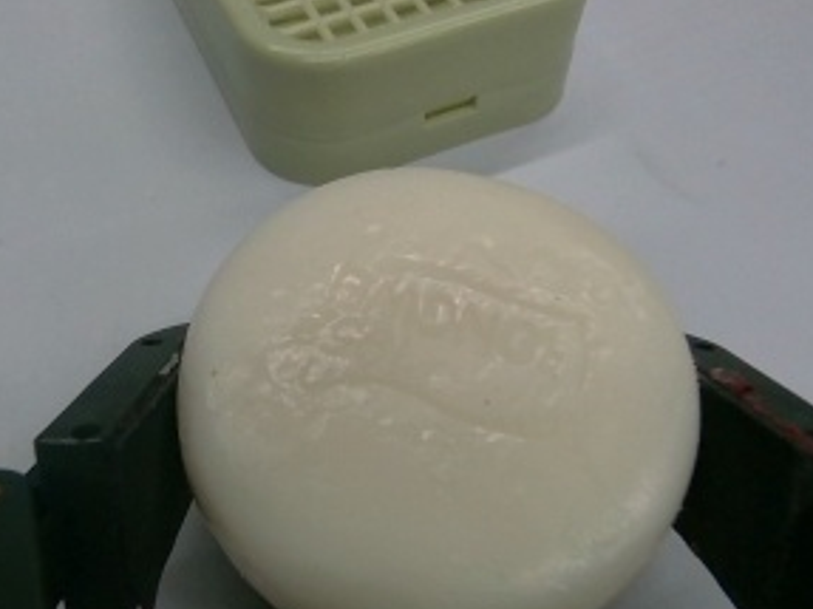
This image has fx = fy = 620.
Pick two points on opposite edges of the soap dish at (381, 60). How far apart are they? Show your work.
True span ≈ 8.2 cm
Opposite edges: (219, 86), (562, 86)
Apparent span = 562 − 219 = 343 px
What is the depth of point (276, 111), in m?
0.129
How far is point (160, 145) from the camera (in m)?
0.147
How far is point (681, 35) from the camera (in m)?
0.169
